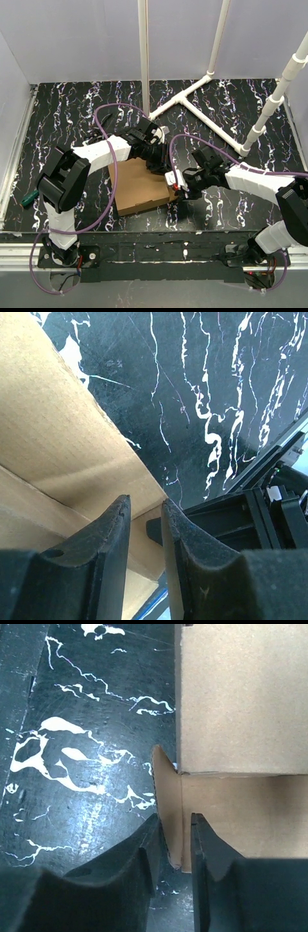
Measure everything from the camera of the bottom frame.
The sideways correction needed to align the end effector with the paper box located at (x=266, y=697) is 6cm right.
The approach depth from the fingertips to the paper box located at (x=266, y=697) is about 7cm.
